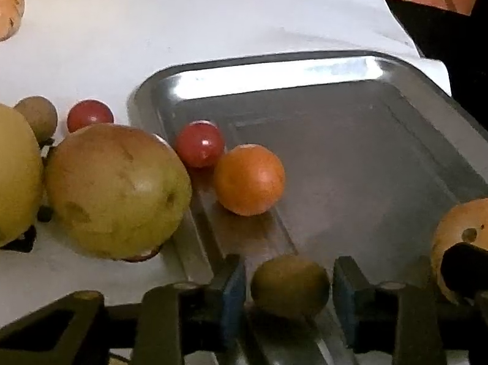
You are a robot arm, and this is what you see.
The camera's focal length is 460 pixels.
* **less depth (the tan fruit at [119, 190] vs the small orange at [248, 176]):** tan fruit
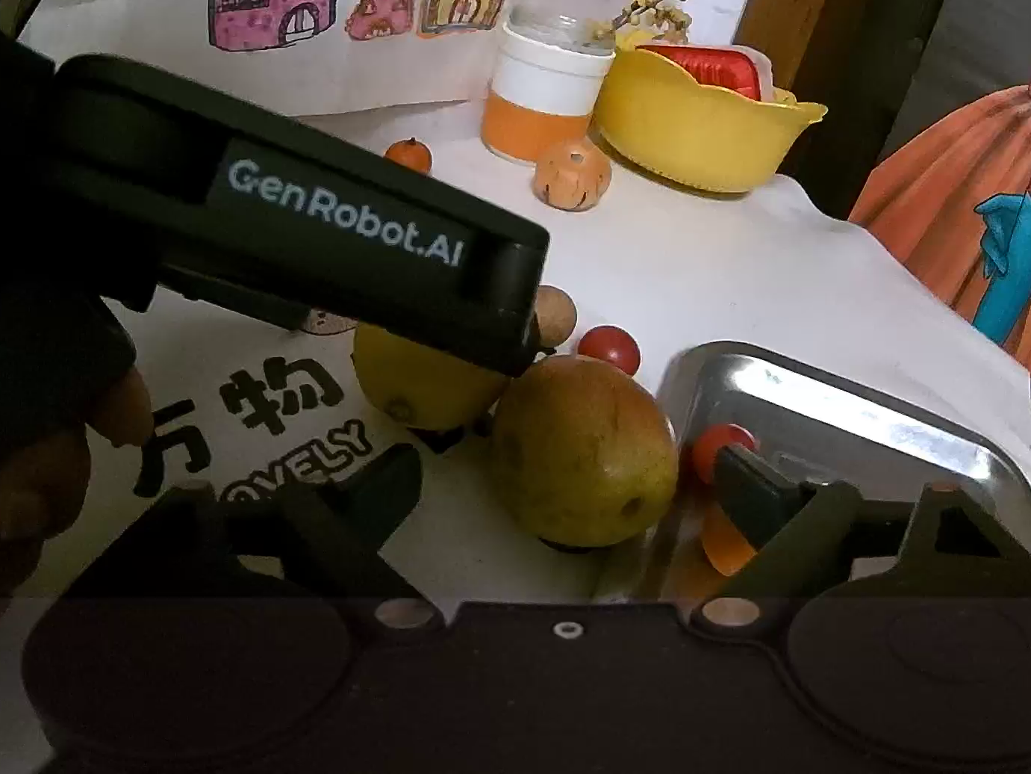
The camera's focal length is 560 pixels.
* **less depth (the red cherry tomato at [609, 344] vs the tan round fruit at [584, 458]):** tan round fruit
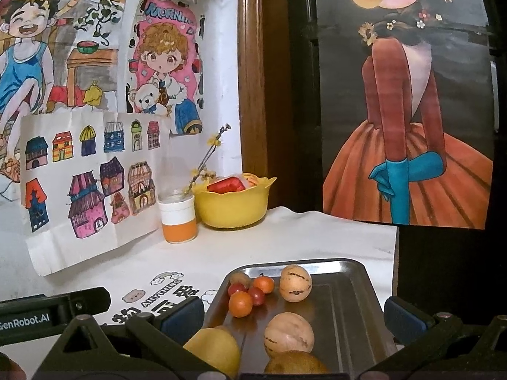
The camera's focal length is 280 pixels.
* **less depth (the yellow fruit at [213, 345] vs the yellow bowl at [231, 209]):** yellow fruit
